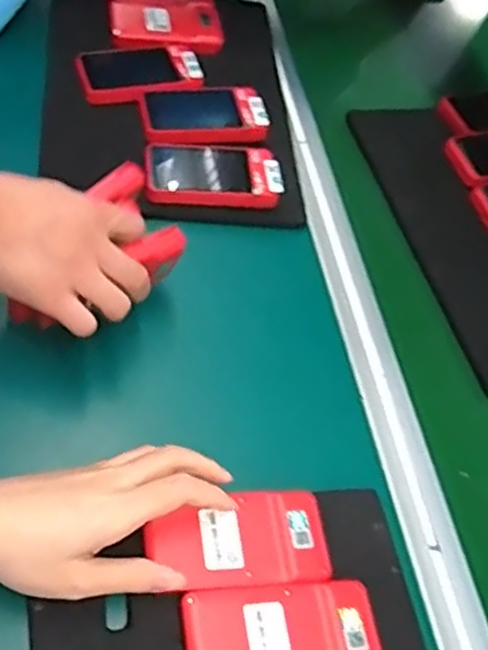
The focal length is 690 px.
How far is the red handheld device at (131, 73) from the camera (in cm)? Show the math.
Edges: (78, 82), (200, 66)
True span ≈ 12.3 cm
Apparent span = √((200 − 78)² + (82 − 66)²) = 123 px
Depth = focal length × true span ÷ apparent span = 690 × 12.3 ÷ 123 = 69.0 cm
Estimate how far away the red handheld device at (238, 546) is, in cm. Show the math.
Edges: (143, 546), (325, 534)
True span ≈ 11.9 cm
Apparent span = √((325 − 143)² + (546 − 534)²) = 182 px
Depth = focal length × true span ÷ apparent span = 690 × 11.9 ÷ 182 = 45.1 cm
